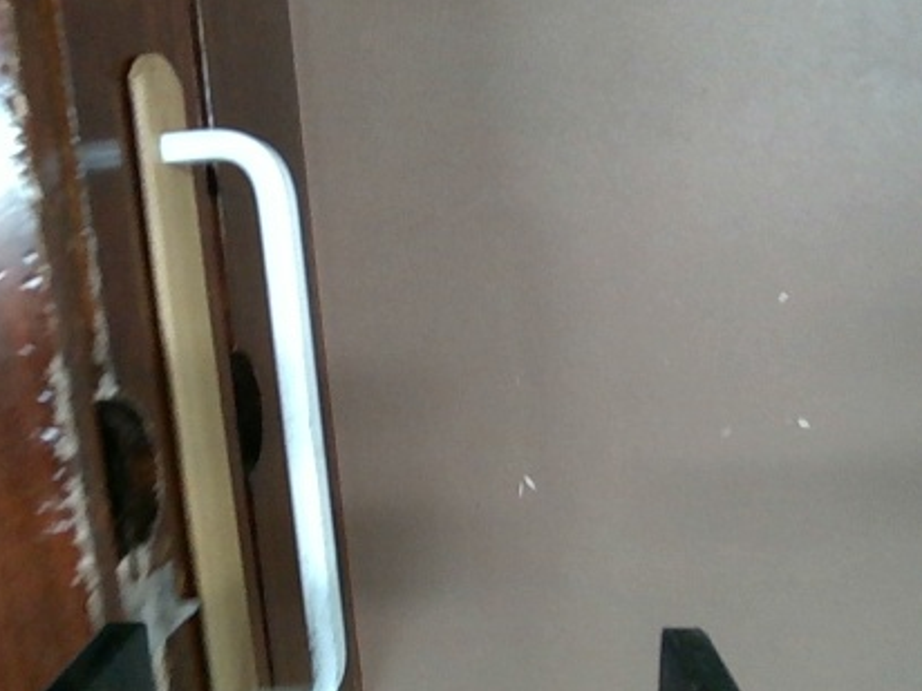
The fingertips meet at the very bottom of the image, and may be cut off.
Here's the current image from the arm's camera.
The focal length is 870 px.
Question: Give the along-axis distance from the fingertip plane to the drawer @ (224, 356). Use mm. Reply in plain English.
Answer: To be level with the drawer @ (224, 356), the gripper must still advance 92 mm.

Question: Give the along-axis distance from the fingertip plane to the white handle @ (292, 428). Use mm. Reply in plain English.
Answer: To be level with the white handle @ (292, 428), the gripper must still advance 65 mm.

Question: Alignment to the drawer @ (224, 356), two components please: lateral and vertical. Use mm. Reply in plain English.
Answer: Lining up the fingers on the drawer @ (224, 356) means moving them 58 mm to the left and 52 mm up.

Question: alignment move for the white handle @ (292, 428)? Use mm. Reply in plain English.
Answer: You point straight at the white handle @ (292, 428) after moving 33 mm to the left and 36 mm up.

